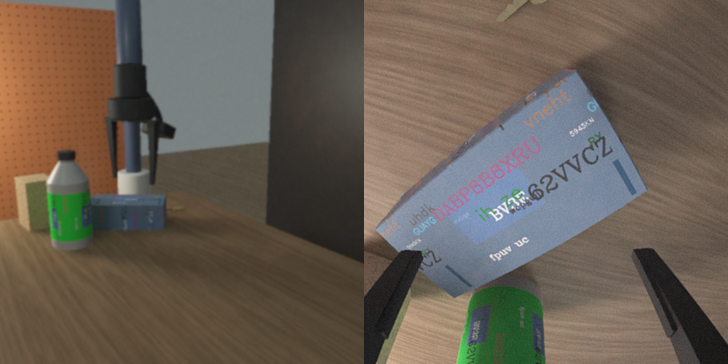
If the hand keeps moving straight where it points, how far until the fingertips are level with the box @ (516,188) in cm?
4
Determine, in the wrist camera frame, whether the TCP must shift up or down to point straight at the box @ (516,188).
up
